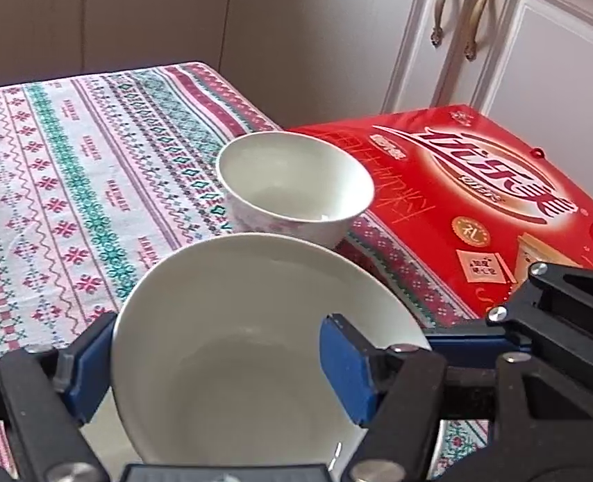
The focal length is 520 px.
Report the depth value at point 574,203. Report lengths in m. Estimated at 0.565 m.
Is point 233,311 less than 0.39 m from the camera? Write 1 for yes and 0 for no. 1
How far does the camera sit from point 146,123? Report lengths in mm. Around 466 mm.
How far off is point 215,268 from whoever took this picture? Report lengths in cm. It's 16.9 cm away.
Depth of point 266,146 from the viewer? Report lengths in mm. That's 394 mm.
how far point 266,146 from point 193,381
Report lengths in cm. Straight line: 26.4 cm.
